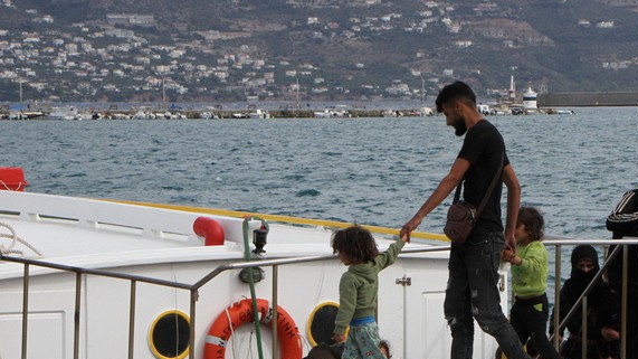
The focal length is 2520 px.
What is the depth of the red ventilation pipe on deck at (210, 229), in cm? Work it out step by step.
Edges: (193, 231), (224, 231)
Actual size ≈ 21.9 cm
Size in pixels = 224 - 193 = 31 px
Depth = focal length · actual size / size in pixels = 2520 · 21.9 / 31 = 1780.3 cm
